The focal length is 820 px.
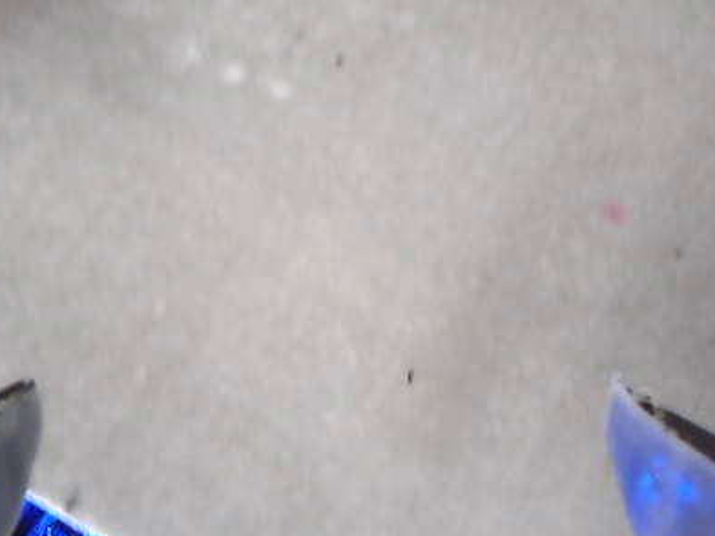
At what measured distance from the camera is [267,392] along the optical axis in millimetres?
391

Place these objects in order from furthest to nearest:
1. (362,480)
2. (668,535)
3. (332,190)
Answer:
(332,190) → (362,480) → (668,535)

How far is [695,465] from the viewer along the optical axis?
3.81 inches

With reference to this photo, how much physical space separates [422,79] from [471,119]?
33mm

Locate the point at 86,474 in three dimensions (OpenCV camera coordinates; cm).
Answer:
(-12.4, 9.5, 37.7)

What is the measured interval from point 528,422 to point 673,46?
21.4 cm

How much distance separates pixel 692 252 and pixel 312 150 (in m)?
0.198

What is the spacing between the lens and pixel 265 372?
0.392m

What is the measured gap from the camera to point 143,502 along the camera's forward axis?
14.86 inches

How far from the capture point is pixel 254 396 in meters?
0.390

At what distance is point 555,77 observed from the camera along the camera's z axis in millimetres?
430

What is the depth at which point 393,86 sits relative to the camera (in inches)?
16.65

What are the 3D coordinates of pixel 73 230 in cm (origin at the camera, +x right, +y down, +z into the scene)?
(-13.8, -1.8, 39.7)

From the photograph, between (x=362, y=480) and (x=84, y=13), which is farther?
(x=84, y=13)

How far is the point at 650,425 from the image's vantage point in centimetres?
10.8

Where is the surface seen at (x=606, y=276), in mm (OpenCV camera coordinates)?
(124, 4, 413)

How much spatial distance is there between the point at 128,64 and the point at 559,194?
0.229 m

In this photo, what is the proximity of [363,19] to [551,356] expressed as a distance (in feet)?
0.649

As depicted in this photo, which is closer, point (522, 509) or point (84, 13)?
point (522, 509)

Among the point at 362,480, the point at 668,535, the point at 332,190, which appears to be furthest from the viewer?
the point at 332,190

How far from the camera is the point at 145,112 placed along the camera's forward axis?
411 mm

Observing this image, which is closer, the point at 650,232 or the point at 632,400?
the point at 632,400

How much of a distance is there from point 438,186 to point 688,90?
0.471ft
